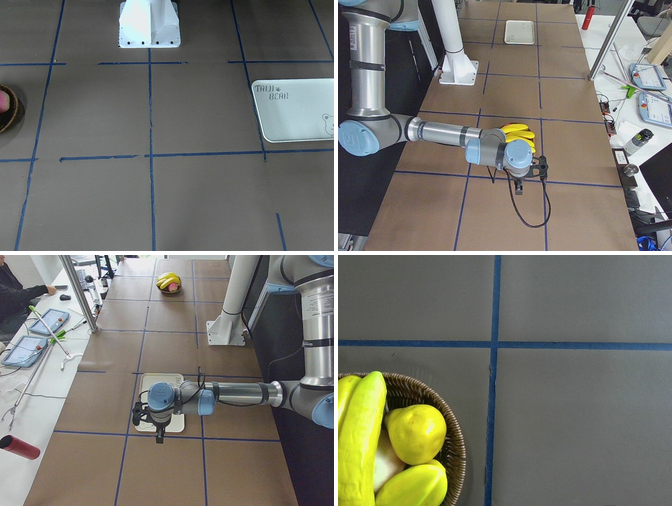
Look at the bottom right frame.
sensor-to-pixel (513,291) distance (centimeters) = 35.7
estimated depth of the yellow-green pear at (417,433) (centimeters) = 28.1
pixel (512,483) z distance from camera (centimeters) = 34.7
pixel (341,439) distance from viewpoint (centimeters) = 26.5
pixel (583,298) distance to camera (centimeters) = 34.5
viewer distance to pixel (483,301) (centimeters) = 36.2
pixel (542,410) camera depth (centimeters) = 34.7
